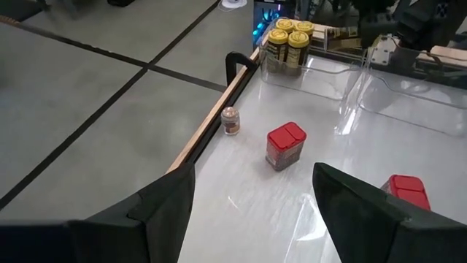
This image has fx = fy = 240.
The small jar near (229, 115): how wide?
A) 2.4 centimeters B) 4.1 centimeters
B)
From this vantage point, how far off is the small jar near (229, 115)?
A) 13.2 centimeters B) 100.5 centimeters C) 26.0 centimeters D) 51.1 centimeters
D)
